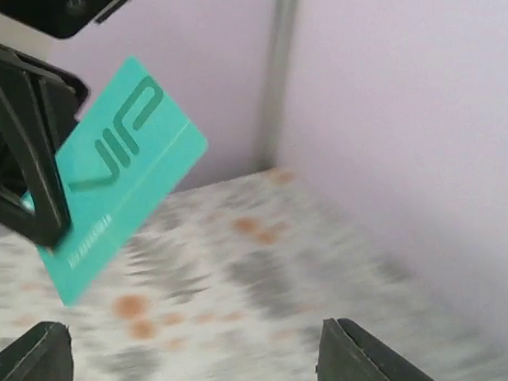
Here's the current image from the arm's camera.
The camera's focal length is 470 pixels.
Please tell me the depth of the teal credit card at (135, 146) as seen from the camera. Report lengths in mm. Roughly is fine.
~165 millimeters.
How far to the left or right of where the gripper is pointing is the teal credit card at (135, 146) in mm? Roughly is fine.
23 millimeters to the left.
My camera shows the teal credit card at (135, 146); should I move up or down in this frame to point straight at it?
Up.
